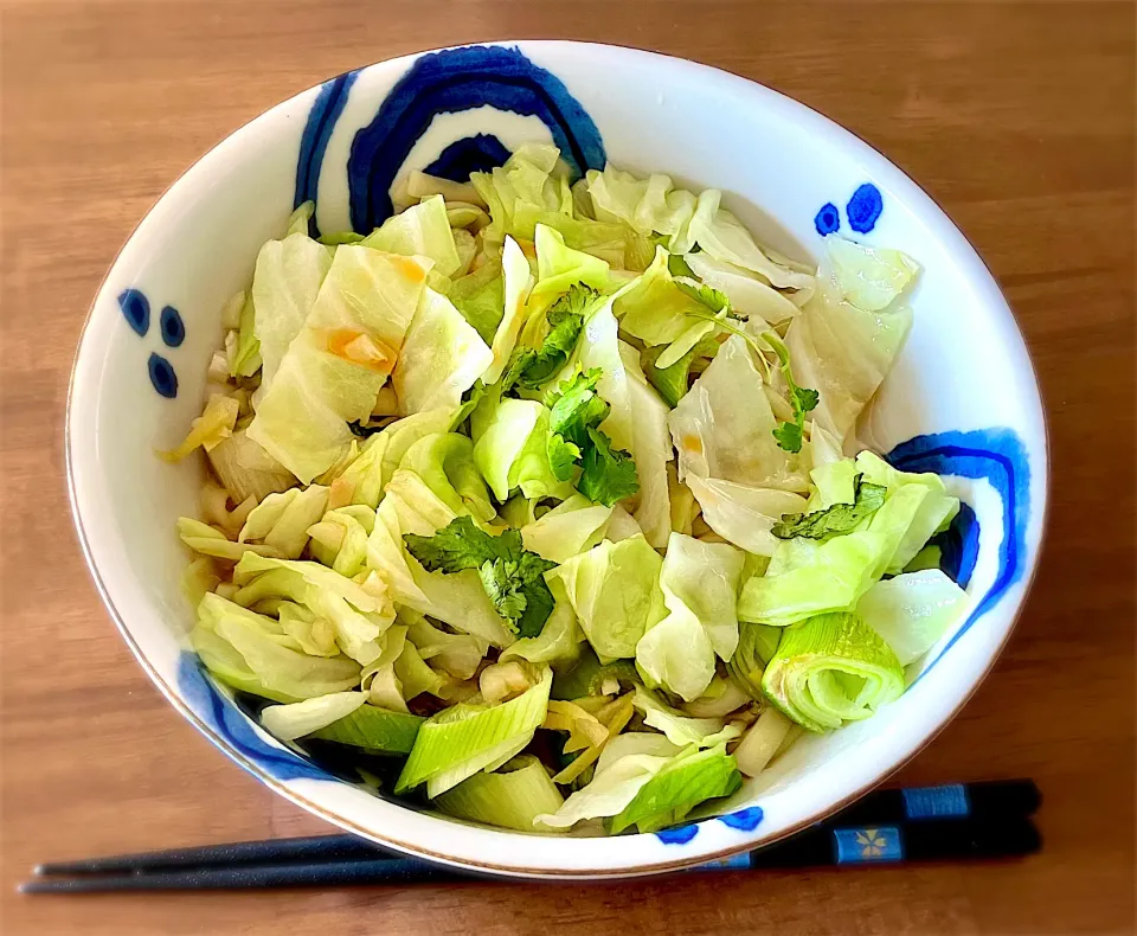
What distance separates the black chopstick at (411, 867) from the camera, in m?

0.309 m

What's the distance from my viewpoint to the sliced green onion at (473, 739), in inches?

11.0 in

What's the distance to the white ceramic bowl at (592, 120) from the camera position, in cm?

32.6 cm

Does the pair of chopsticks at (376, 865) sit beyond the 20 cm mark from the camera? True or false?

True

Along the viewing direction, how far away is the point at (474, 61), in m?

0.317 m

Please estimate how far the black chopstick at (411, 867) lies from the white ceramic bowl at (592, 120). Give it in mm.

170 mm

